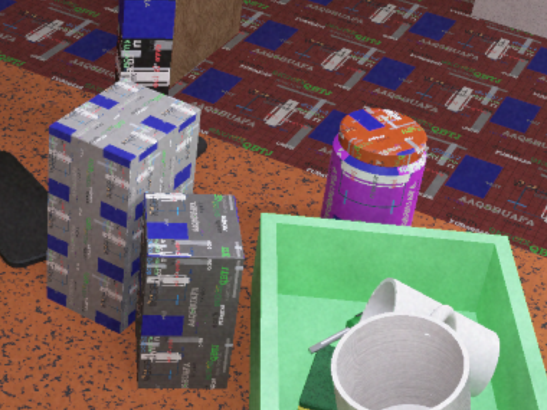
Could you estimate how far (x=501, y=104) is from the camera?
2.606 meters

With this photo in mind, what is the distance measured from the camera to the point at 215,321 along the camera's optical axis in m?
0.849

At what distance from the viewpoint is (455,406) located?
71.4 cm

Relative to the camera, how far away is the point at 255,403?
0.819m

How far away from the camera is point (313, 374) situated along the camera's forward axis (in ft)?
2.823

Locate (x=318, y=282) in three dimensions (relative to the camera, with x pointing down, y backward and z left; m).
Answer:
(0.064, -0.978, -0.037)

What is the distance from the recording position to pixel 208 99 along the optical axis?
247.0cm

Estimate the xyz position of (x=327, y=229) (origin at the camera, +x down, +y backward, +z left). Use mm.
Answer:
(19, -947, -43)

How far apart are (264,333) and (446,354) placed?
136 millimetres

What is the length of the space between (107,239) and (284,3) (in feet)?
6.834

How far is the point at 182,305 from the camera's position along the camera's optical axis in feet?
2.744

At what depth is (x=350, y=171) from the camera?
992 mm

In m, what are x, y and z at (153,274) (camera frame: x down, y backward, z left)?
(0.048, -0.817, 0.083)

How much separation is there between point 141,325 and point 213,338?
0.053 metres

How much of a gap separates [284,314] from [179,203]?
15.7cm

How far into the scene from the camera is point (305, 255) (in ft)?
3.156
